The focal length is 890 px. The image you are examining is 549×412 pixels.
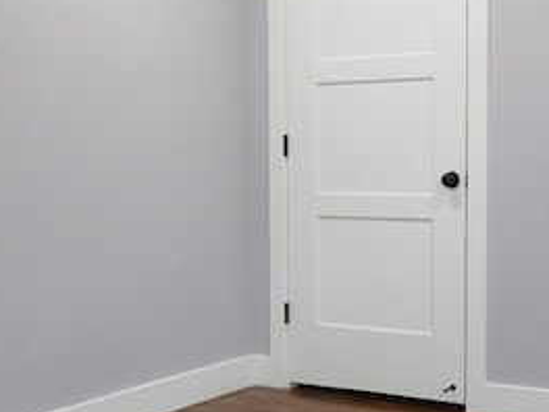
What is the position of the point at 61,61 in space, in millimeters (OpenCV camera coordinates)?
(-705, -483, 3116)

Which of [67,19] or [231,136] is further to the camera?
[231,136]

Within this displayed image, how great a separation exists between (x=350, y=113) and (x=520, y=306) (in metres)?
1.06

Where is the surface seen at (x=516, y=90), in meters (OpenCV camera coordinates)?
(0.90, -0.43, 3.24)

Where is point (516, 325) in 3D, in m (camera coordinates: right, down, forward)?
(0.92, 0.45, 3.27)

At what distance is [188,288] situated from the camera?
3.65m

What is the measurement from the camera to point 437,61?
3418 mm

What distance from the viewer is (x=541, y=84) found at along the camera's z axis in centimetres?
319

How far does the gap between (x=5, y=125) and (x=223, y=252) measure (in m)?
1.19

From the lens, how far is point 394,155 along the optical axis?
3.56 metres

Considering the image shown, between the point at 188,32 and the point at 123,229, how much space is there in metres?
0.86

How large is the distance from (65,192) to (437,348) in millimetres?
1511

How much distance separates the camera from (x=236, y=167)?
12.8ft

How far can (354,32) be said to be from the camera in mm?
3647

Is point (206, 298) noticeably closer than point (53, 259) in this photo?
No

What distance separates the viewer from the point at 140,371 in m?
3.43

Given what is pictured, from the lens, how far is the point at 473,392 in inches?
132

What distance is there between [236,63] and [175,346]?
1.23 meters

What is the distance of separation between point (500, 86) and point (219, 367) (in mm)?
1643

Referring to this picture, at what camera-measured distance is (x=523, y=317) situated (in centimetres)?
325
